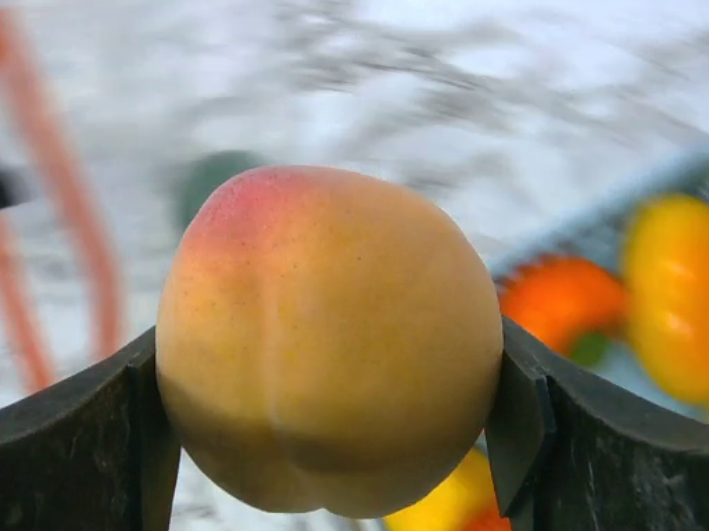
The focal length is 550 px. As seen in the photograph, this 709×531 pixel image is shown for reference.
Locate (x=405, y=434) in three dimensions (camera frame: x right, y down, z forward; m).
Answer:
(0.009, 0.030, 0.099)

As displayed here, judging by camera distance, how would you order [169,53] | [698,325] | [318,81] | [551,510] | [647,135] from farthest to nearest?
[169,53] > [318,81] > [647,135] > [698,325] > [551,510]

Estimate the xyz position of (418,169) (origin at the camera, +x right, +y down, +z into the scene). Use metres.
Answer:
(0.049, -0.073, 0.414)

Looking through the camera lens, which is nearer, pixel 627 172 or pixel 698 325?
pixel 698 325

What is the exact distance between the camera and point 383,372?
0.096m

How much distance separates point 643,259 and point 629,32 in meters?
0.167

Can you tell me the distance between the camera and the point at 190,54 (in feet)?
1.663

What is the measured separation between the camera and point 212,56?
497 millimetres

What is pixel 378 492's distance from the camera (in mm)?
107

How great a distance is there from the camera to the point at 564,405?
0.286 ft

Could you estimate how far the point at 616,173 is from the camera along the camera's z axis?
361mm

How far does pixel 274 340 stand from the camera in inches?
3.73

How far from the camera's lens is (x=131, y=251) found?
1.708 ft

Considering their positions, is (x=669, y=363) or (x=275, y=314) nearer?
(x=275, y=314)

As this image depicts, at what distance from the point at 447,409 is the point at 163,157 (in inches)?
18.62

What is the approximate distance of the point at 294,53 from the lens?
1.520 ft

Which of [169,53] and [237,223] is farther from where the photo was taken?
[169,53]

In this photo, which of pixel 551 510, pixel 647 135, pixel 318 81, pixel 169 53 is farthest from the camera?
pixel 169 53

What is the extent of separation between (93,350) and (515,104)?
0.442 m

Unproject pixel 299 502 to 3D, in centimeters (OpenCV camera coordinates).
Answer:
(-1.1, 4.8, 11.0)

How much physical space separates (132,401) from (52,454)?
26 millimetres

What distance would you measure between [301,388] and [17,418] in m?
0.043
